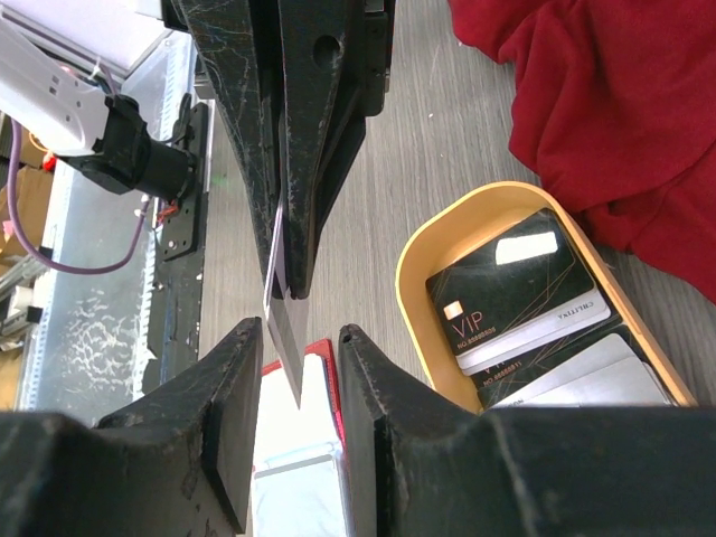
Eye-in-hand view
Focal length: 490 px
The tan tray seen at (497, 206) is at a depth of 0.278 metres.
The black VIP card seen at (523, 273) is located 0.173 metres from the end effector's fingertips.
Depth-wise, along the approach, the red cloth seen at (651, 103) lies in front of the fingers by 0.135 metres.
